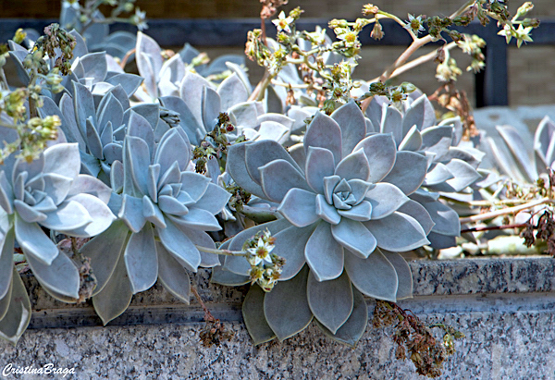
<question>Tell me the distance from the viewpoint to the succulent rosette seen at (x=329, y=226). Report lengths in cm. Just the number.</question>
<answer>47.9</answer>
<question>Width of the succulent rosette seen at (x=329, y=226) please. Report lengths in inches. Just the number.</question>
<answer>4.9</answer>
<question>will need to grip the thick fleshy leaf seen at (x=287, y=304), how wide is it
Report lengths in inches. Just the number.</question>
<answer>1.2</answer>
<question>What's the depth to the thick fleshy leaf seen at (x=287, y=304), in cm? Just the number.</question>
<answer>48.7</answer>
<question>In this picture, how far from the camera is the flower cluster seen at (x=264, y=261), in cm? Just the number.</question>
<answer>44.9</answer>
